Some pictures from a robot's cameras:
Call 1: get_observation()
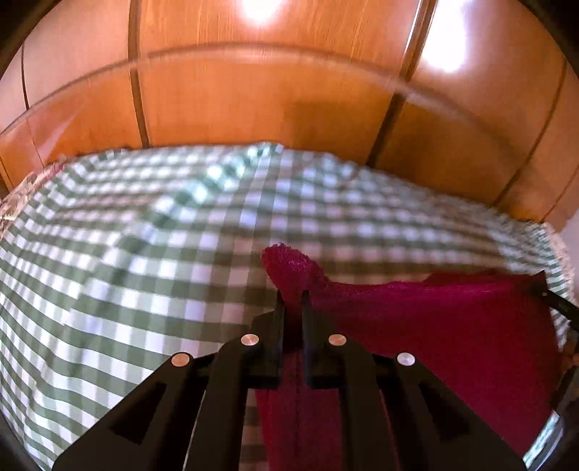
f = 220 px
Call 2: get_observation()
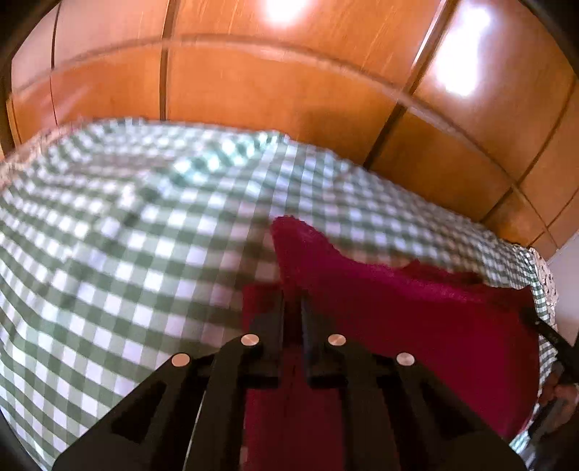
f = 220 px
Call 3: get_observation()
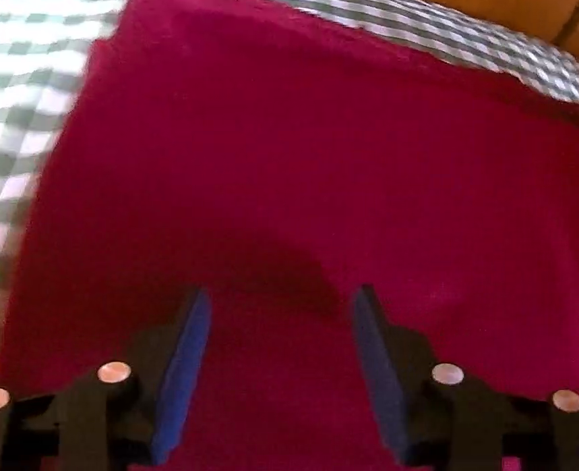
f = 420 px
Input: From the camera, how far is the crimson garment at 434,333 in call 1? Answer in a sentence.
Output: It's 14.4 centimeters away.
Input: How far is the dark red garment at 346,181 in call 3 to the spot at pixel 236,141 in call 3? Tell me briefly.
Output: Around 4.7 centimeters.
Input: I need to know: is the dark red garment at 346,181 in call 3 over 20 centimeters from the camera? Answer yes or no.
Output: no
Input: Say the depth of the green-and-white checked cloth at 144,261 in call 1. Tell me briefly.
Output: About 15.7 centimeters from the camera.
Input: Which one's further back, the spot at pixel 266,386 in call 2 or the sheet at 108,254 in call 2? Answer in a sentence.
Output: The sheet at 108,254 in call 2 is further.
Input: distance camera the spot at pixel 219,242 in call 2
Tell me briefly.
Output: Around 17.6 centimeters.
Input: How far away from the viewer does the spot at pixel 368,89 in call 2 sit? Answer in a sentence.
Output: That's 27.0 centimeters.
